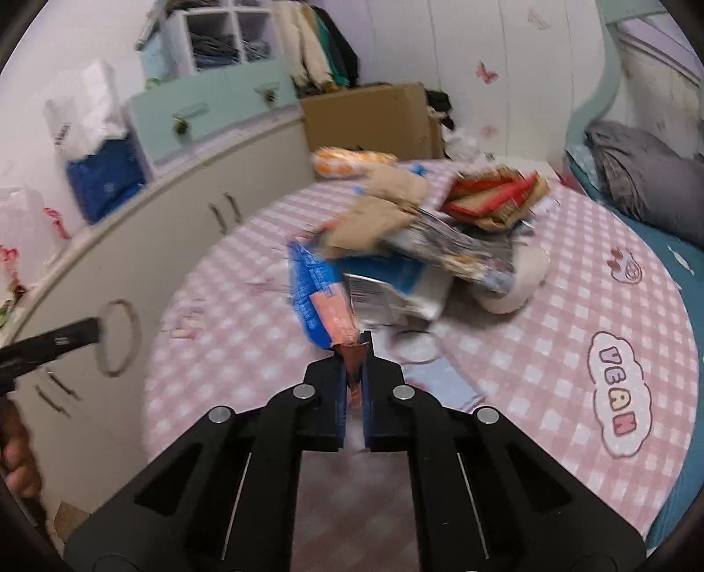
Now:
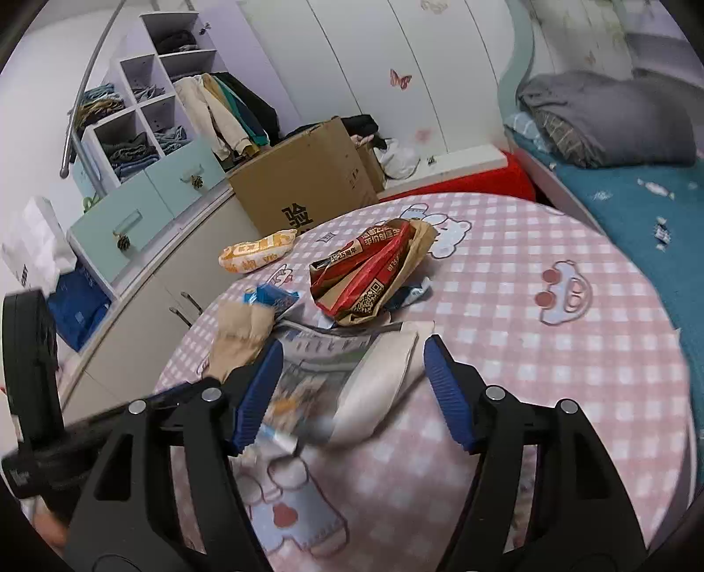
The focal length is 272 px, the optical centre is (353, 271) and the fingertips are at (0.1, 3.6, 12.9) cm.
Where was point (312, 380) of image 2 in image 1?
[474, 251]
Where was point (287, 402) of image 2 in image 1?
[463, 257]
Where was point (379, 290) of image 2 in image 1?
[513, 207]
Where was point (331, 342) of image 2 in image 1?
[467, 237]
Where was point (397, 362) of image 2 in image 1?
[540, 260]
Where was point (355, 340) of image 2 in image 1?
[488, 243]
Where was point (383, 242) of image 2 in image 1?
[512, 180]
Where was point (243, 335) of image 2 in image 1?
[403, 197]
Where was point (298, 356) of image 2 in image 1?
[446, 235]
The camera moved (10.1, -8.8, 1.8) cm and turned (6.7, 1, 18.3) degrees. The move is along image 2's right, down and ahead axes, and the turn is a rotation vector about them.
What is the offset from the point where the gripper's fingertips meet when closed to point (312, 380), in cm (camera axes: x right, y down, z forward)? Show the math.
Match in image 1: (474, 251)
Lens distortion: too large to triangulate
Estimated depth ≈ 16.2 cm
Right of the camera ≈ -2.7 cm
Down from the camera ≈ 7.0 cm
Offset = (right, down, depth) - fingertips = (-2.7, 7.0, 16.2) - (0.1, 3.6, 12.9) = (-2.8, 3.4, 3.3) cm
Between the fingers? no
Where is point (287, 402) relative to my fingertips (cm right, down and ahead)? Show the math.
Match in image 1: (463, 257)
Lens distortion: too large to triangulate
Estimated depth ≈ 14.5 cm
Right of the camera ≈ -4.0 cm
Down from the camera ≈ 7.9 cm
Offset = (right, down, depth) - fingertips = (-4.0, 7.9, 14.5) - (0.1, 3.6, 12.9) = (-4.1, 4.3, 1.6) cm
Between the fingers? no
